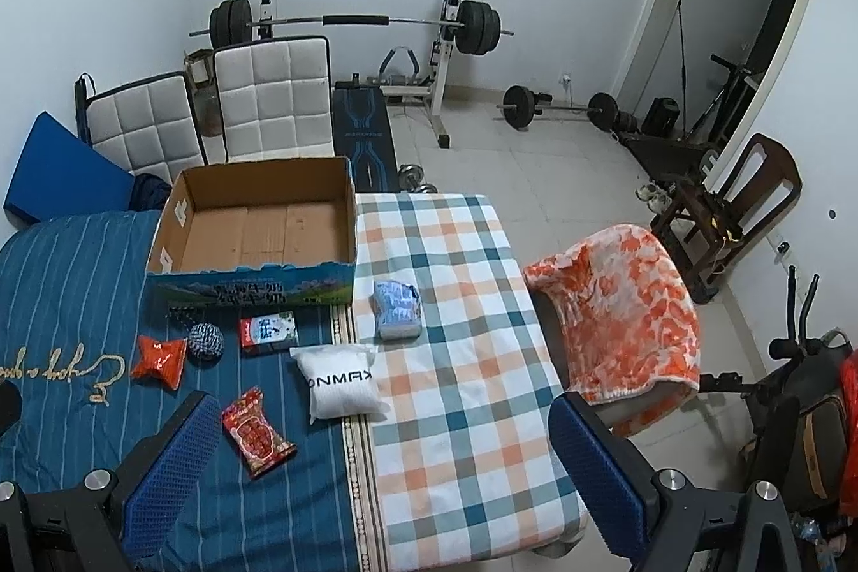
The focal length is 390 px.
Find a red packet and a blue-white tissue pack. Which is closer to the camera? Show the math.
Red packet: pixel (261, 446), depth ≈ 49.9 cm
Blue-white tissue pack: pixel (399, 316), depth ≈ 61.7 cm
Compare the depths: 49.9 < 61.7
Answer: red packet
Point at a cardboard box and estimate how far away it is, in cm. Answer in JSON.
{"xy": [265, 233], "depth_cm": 74.0}
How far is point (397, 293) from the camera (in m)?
0.646
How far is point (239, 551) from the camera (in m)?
0.419
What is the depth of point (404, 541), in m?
0.450
